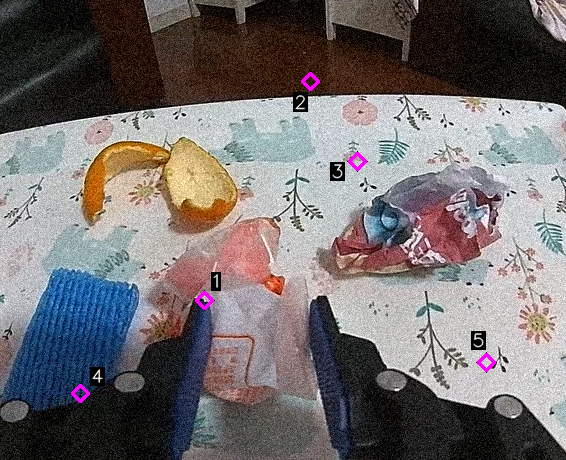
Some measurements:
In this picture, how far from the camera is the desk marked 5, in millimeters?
142mm.
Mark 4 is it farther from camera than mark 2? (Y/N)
N.
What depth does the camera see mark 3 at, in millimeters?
227mm.
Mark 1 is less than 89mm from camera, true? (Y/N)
N.
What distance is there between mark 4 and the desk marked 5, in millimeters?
168mm.
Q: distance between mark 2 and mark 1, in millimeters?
1286mm.
